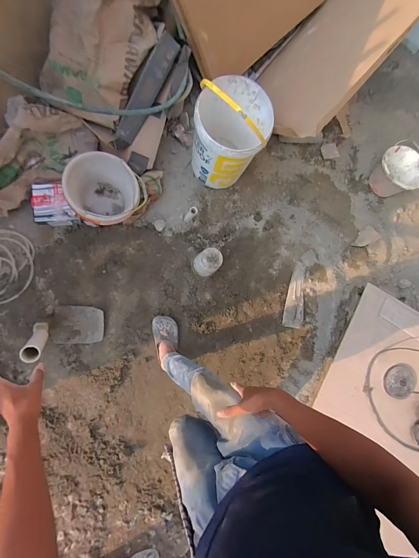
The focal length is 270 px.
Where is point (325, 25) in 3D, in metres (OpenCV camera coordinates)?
(0.487, -1.070, 1.220)

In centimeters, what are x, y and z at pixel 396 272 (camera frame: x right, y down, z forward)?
(96.0, -3.3, 143.7)

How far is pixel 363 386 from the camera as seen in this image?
1.242 m

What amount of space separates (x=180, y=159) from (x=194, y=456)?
124.1 cm

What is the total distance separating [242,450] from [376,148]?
1.671 meters

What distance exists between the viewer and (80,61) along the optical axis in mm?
993

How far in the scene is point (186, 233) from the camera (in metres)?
1.302

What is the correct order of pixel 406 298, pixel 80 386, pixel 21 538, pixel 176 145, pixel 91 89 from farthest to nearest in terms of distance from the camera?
1. pixel 406 298
2. pixel 176 145
3. pixel 80 386
4. pixel 91 89
5. pixel 21 538

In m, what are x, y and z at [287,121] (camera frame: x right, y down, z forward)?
(0.307, -0.629, 1.129)

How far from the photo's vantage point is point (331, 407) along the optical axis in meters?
1.221

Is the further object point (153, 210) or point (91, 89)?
point (153, 210)

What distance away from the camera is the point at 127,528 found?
115.4cm

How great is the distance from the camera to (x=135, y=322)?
1249mm

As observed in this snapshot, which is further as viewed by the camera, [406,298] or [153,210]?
[406,298]

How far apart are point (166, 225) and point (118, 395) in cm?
81.9

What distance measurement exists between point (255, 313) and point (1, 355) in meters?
1.160

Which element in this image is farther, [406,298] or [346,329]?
[406,298]

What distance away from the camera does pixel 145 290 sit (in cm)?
127.0

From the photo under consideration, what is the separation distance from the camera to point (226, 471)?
504 millimetres

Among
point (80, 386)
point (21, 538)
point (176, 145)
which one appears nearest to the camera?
point (21, 538)

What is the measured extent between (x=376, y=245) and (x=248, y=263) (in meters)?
0.702

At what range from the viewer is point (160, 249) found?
4.254 ft

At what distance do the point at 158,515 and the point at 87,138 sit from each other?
173.6 centimetres
